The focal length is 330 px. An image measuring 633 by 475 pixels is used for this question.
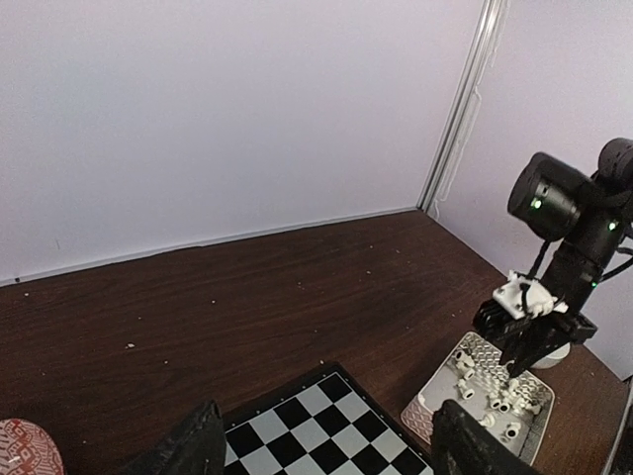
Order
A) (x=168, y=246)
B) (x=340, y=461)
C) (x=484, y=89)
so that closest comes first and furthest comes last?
(x=340, y=461)
(x=168, y=246)
(x=484, y=89)

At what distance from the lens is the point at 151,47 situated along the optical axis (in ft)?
1.179

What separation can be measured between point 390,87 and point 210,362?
1.989 feet

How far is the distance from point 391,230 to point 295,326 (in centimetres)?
37.9

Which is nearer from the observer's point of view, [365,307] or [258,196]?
[365,307]

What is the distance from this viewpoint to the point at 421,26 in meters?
0.575

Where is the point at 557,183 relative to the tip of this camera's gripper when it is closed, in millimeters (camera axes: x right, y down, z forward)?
(208, -111, 155)

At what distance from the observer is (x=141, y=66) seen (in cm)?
36.7

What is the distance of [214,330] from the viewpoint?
0.422 metres

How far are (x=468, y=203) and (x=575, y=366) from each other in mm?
494

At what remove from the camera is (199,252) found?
21.37 inches

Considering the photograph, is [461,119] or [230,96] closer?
[230,96]

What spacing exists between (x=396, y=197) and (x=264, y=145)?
1.364ft

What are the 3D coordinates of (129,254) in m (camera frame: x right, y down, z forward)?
(-0.341, 0.013, 0.510)

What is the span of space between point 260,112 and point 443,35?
465 millimetres

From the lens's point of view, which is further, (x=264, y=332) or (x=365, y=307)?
(x=365, y=307)

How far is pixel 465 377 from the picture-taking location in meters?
0.427

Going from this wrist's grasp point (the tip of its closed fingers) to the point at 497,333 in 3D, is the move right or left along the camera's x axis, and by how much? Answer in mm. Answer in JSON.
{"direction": "right", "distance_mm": 143}

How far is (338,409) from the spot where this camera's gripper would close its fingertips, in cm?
28.8

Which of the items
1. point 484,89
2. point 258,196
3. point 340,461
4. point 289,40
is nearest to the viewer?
point 340,461

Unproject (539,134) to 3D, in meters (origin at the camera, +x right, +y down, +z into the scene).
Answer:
(0.488, -0.258, 0.624)

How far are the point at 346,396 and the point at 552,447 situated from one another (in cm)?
32.4

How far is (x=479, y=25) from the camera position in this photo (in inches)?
25.42

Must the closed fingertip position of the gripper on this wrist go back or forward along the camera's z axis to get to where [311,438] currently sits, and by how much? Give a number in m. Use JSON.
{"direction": "forward", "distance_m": 0.219}

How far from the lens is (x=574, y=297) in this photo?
25.6 centimetres

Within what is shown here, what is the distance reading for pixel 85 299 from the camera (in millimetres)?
397

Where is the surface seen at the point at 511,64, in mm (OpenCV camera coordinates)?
(445, -435, 629)
